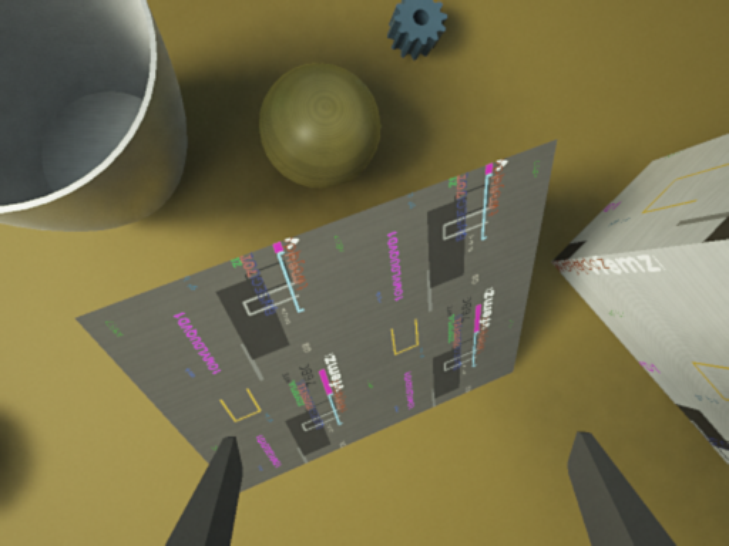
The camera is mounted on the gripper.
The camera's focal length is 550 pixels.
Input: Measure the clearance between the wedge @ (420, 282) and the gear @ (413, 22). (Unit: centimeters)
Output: About 7.8 cm.
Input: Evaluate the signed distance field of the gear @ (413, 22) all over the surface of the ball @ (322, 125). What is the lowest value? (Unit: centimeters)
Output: About 3.9 cm.
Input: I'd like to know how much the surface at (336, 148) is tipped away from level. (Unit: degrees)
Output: About 37 degrees.
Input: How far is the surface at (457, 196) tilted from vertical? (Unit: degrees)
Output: About 40 degrees.
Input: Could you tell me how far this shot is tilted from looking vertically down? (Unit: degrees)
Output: About 9 degrees.
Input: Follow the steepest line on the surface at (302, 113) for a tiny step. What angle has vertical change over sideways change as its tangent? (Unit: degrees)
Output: About 21 degrees.
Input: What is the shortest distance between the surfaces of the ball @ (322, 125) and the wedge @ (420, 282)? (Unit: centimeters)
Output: About 2.4 cm.
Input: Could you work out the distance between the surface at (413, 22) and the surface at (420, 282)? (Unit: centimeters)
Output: About 14.9 cm.
